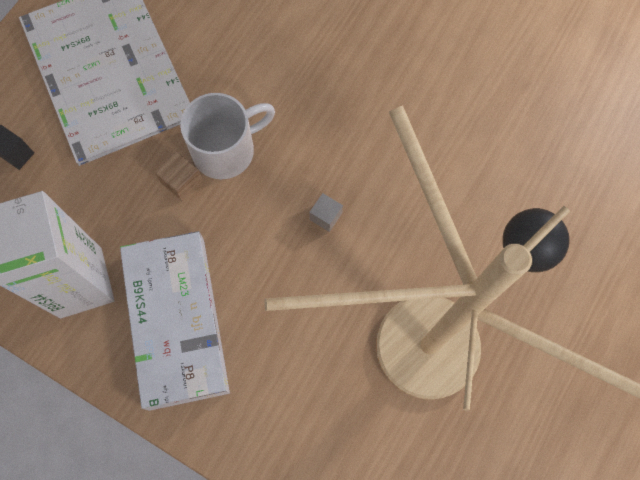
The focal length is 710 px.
[request] How much distance separates the camera from the cube at <179, 176>? Round it. Write numbers in words.
[reply] Eighty-five centimetres.
[request] The spot at <376, 297> vs the ball at <547, 246>: is the first one nearer the camera? Answer yes or no.
[reply] Yes.
[request] What's the depth to the box at <50, 258>? Round it. Write numbers in words.
[reply] Sixty-five centimetres.
[request] Range to the spot at <159, 282>? Round it. Write numbers in words.
[reply] Eighty-one centimetres.
[request] How far away from the viewer does the spot at <59, 13> sit? Round it. Write numbers in words.
[reply] Ninety-five centimetres.
[request] How much distance separates the camera from the spot at <47, 87>? Round it. Write numbers in words.
[reply] Ninety-one centimetres.
[request] please estimate depth for the spot at <196, 319>
Round it. Write numbers in words.
[reply] Seventy-nine centimetres.
[request] What's the distance to the spot at <479, 253> from the camera position? Round it. Write numbers in words.
[reply] Eighty-six centimetres.
